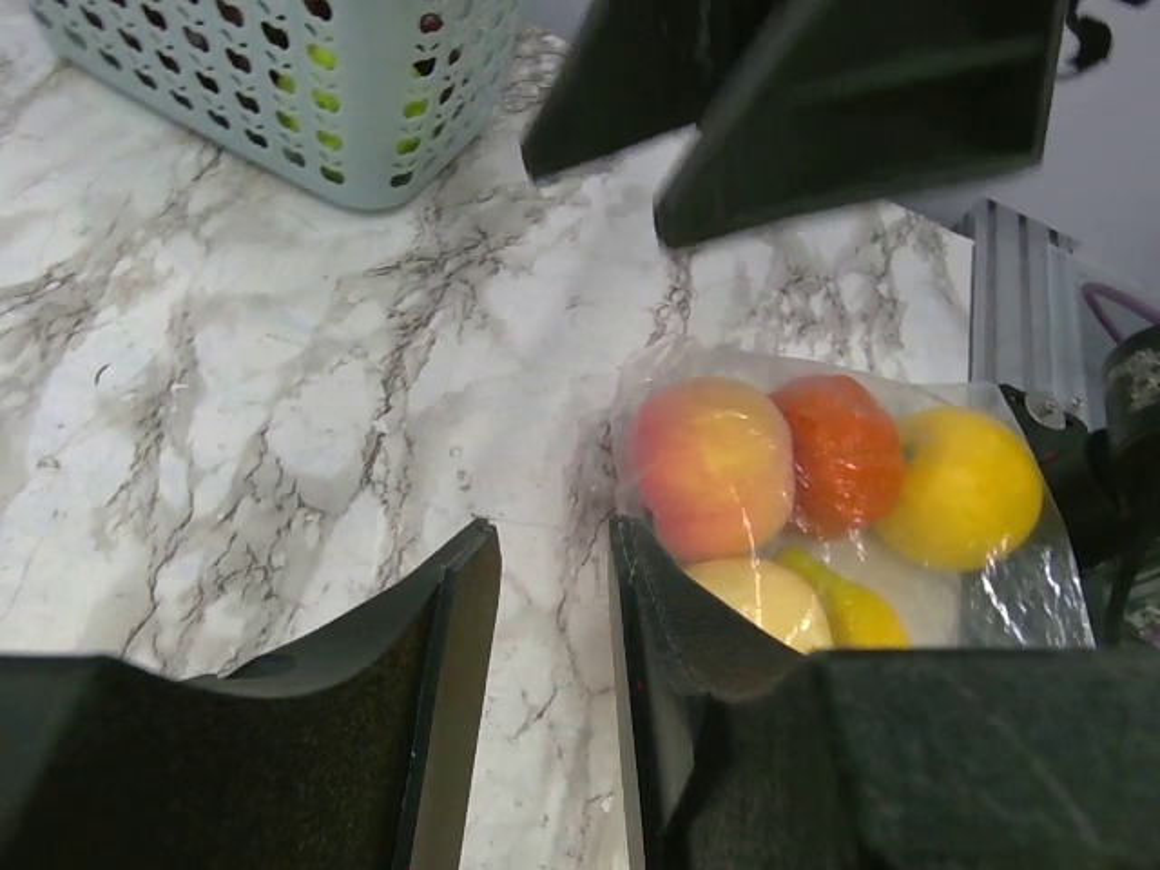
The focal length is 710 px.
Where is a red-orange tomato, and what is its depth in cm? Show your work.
Position in the image: (847, 444)
Endpoints: (829, 376), (856, 528)
Span in the image = √((856 − 829)² + (528 − 376)²) = 154 px
Real span ≈ 7.3 cm
Depth = focal length × real span / span in the image = 710 × 7.3 / 154 = 33.7 cm
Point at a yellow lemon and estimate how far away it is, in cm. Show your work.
Position in the image: (968, 508)
Endpoints: (948, 569), (981, 413)
Span in the image = √((981 − 948)² + (569 − 413)²) = 159 px
Real span ≈ 7.9 cm
Depth = focal length × real span / span in the image = 710 × 7.9 / 159 = 35.3 cm
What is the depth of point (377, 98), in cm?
32.9
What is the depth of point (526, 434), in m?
0.357
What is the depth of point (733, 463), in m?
0.284
